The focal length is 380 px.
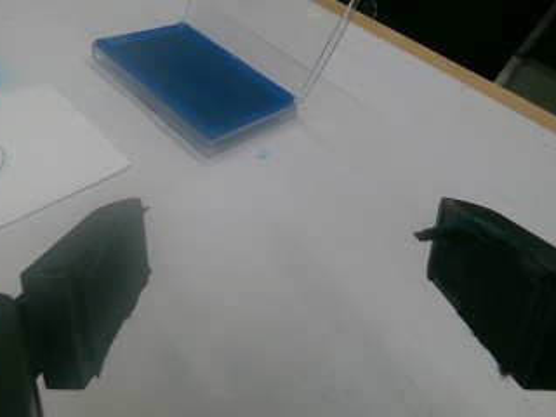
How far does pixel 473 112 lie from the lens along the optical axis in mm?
365

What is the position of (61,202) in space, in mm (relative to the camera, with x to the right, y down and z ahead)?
(-113, -3, 190)

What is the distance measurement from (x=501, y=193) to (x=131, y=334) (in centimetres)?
26.7

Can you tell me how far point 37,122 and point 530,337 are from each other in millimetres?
260

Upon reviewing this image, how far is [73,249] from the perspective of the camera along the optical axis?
6.8 cm

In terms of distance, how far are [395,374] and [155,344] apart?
10.6 centimetres

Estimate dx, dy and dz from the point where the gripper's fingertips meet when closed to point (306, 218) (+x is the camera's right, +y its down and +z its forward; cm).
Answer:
(1.4, -0.1, 11.0)

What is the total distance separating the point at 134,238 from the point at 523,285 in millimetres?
79

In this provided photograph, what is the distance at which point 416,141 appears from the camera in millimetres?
307

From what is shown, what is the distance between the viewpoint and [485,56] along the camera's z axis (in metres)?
1.518

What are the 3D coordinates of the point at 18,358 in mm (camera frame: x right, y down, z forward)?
(-35, 20, 49)

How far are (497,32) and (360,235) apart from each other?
161.0cm

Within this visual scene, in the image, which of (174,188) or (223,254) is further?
(174,188)

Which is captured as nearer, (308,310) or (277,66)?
(308,310)

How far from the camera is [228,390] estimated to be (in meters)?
0.150

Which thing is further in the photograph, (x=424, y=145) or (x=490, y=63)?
(x=490, y=63)

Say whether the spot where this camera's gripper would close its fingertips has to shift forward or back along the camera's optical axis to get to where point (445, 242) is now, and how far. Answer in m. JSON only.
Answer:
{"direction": "back", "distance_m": 0.020}

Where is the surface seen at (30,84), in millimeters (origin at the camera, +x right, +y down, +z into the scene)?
(-169, -85, 247)

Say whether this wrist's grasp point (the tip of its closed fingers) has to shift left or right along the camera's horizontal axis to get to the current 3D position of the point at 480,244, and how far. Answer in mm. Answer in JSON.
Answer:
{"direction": "right", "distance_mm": 40}

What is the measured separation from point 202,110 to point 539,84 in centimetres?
162.7

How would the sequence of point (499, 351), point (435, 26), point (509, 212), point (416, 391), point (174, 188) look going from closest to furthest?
point (499, 351) → point (416, 391) → point (174, 188) → point (509, 212) → point (435, 26)

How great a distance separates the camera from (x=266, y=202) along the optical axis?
22.4 cm

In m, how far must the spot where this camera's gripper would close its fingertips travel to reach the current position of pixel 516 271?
0.058

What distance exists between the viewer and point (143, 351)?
151 mm

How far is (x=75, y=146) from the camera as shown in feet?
0.716

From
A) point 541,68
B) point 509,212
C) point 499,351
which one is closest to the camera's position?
point 499,351

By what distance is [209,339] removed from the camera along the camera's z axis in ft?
0.530
